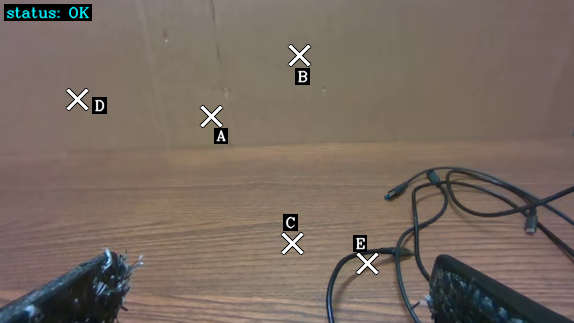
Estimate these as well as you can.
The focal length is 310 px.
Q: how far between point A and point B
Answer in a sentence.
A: The estimated distance from point B to point A is 218 millimetres.
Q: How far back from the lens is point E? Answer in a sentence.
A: The camera sees point E at a depth of 338 millimetres.
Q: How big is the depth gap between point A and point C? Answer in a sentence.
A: From the camera, point A is more distant than point C by 257 millimetres.
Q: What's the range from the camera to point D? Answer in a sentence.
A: From the lens, point D is about 633 millimetres away.
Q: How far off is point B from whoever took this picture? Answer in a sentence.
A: Seen from the camera, point B lies at a depth of 563 millimetres.
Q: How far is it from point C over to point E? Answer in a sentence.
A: A straight line from point C to point E would be 88 millimetres long.
